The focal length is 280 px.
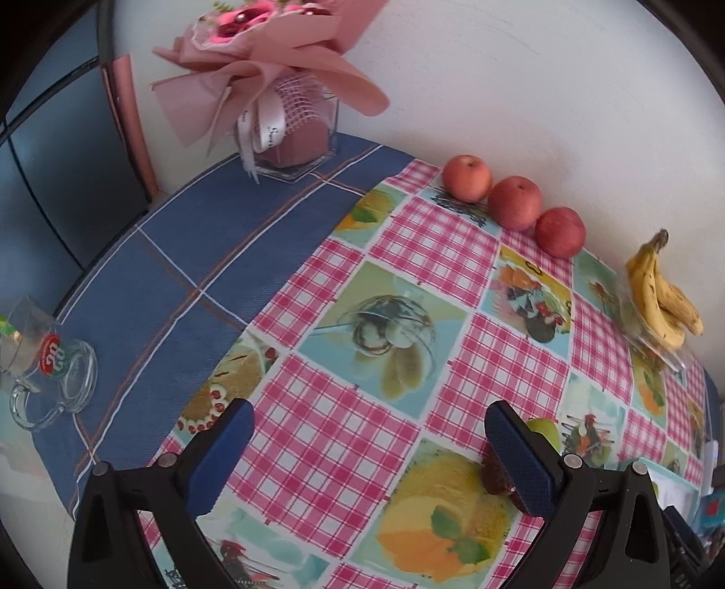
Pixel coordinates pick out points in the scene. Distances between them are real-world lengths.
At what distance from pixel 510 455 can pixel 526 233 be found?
355 mm

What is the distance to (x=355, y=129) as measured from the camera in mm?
413

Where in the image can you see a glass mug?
(55, 372)

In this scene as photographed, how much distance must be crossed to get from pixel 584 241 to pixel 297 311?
371 mm

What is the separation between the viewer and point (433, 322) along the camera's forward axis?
0.798ft

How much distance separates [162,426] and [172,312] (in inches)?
4.37

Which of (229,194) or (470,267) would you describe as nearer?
(470,267)

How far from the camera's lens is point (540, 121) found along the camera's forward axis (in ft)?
0.84

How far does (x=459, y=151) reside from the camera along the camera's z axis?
361 millimetres

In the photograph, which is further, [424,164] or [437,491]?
[424,164]

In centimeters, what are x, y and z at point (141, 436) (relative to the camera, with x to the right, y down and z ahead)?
(-19.4, 10.1, 16.3)

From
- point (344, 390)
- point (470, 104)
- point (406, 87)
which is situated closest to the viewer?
point (344, 390)

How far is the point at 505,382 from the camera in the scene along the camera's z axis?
221 mm

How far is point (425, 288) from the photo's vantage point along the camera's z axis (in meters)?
0.26

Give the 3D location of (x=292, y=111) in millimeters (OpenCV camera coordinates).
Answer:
(-77, -214, 220)

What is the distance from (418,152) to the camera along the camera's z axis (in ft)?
1.30

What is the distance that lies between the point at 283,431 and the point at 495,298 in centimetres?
22.7

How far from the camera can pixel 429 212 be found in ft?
1.01
